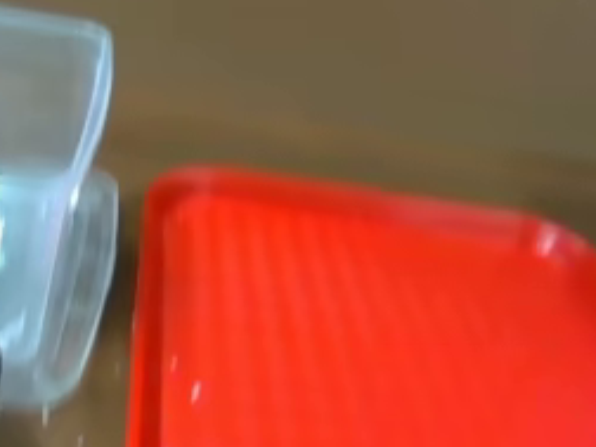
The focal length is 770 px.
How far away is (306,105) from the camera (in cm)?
62.8

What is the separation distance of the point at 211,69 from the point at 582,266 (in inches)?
12.04

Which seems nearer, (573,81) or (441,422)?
(441,422)

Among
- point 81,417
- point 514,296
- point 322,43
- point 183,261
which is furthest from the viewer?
point 322,43

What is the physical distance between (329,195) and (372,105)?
15.6 centimetres

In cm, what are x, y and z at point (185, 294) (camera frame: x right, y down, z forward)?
(-5.9, 3.7, 40.2)

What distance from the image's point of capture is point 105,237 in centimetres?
40.9

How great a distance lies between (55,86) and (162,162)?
4.25 inches

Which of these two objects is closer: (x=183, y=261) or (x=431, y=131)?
(x=183, y=261)

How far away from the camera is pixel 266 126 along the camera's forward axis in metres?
0.60

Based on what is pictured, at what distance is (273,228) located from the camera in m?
0.48

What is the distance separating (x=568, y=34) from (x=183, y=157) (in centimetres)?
32.8

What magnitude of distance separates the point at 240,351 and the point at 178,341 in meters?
0.03

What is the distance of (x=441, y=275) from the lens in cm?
47.9

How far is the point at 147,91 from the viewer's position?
60.5 cm

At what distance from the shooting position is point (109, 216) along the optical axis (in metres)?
0.43

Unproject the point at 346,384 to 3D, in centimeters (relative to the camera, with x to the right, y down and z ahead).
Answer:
(2.2, 7.7, 37.6)

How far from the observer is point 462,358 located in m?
0.41

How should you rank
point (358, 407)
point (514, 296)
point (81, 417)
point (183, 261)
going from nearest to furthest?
point (81, 417) < point (358, 407) < point (183, 261) < point (514, 296)

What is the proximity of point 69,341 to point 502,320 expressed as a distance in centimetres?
24.5

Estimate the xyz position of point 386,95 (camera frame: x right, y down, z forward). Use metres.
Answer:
(0.071, -0.105, 0.633)

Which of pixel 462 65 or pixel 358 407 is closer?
pixel 358 407

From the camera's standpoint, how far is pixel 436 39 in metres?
0.61
